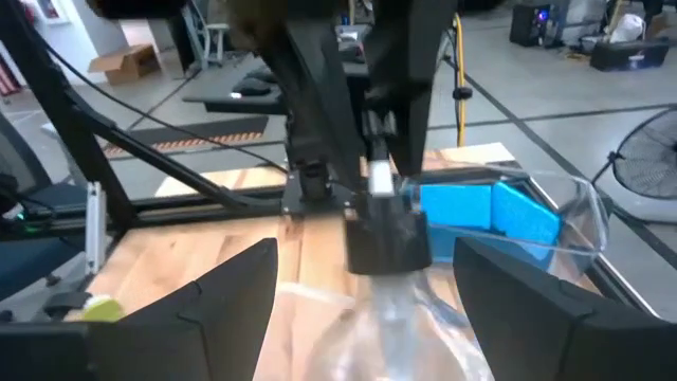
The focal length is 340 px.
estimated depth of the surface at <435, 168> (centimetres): 66.0
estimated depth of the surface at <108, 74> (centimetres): 482.0
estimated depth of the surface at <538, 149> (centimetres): 235.3
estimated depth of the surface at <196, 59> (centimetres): 536.4
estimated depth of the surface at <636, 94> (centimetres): 289.4
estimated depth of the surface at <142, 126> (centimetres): 347.0
